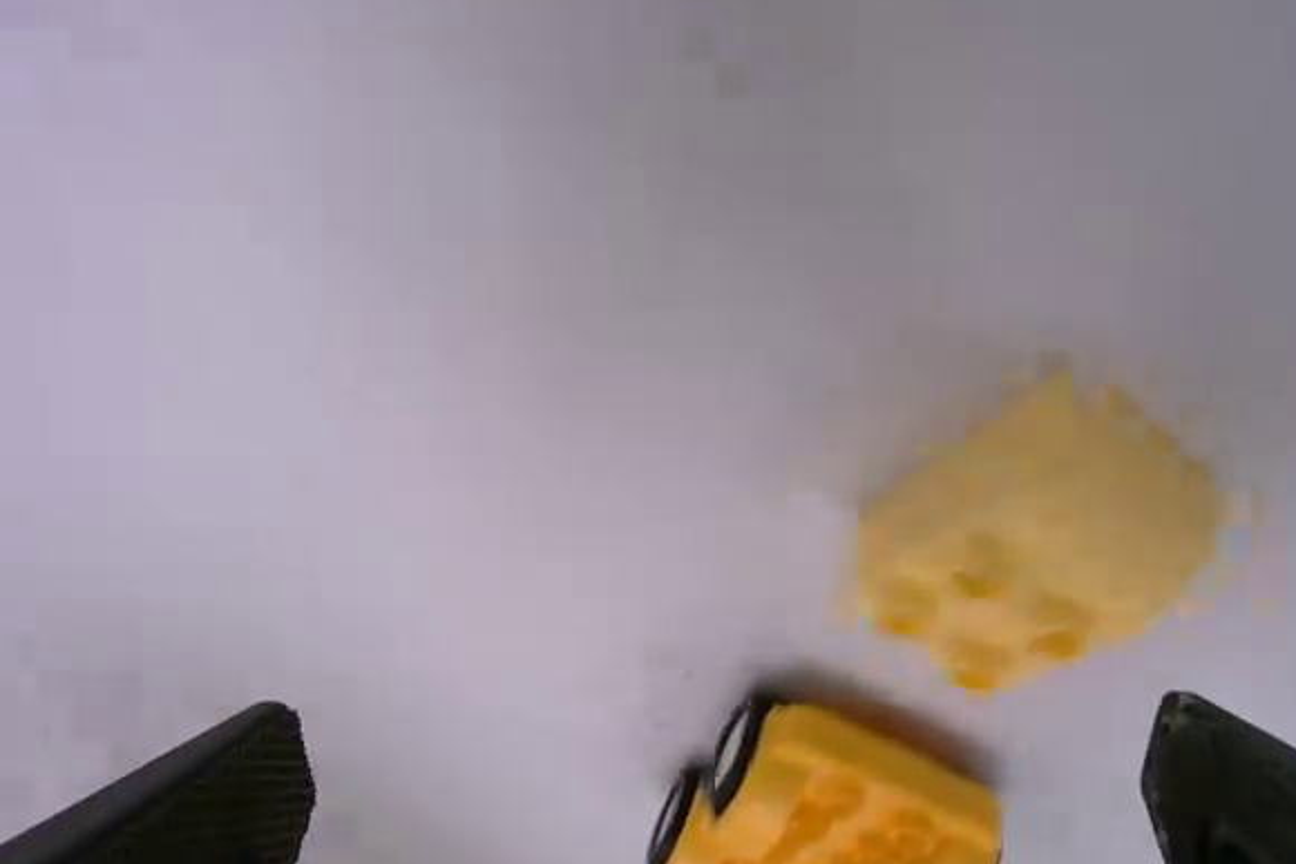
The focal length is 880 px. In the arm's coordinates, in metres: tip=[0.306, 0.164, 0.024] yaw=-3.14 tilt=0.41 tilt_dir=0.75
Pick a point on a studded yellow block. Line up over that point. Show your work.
Studded yellow block: pixel (1040, 532)
Going straight down, the gripper lands at: (839, 411)
Error right in the picture ≈ 0.031 m
Error up in the picture ≈ -0.003 m
Picture right, in the arm's axes = (cos(yaw), sin(yaw)) = (cos(-3.14), sin(-3.14)) = (-1.000, -0.002)
Picture up, in the arm's axes = (-sin(yaw), cos(yaw)) = (0.002, -1.000)
Move = error right · picture right + error up · picture up = 0.031 · (-1.000, -0.002) + (-0.003) · (0.002, -1.000) = (-0.031, 0.003) m
Goal = tip + move = (0.306, 0.164) + (-0.031, 0.003) = (0.275, 0.167) m
Length of the move = √((-0.031)² + 0.003²) = 0.031 m
Lined up before moving (within 0.02 m)? 0.031 ≥ 0.02, so no
